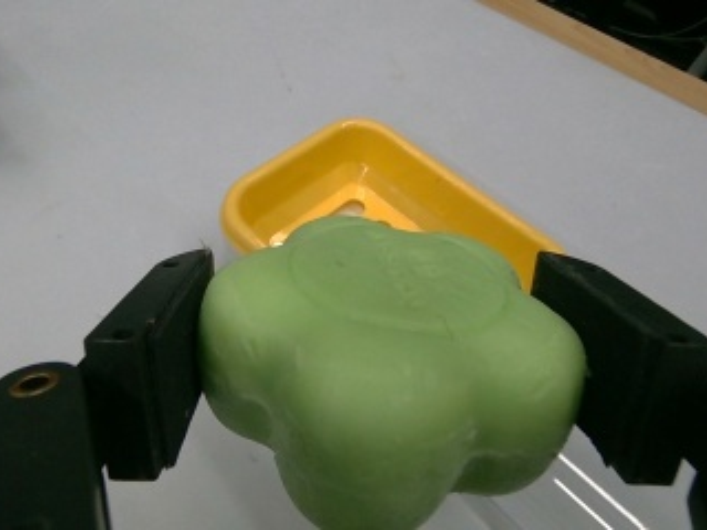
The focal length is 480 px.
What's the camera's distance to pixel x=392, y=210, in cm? Approximately 22.9 centimeters.
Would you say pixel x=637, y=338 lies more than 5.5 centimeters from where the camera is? Yes
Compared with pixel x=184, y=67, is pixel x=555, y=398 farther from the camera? No
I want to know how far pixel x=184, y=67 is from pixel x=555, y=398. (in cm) Around 29.5 centimeters, point to point.
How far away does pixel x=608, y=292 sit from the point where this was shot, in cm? It's 8.1 centimeters away.
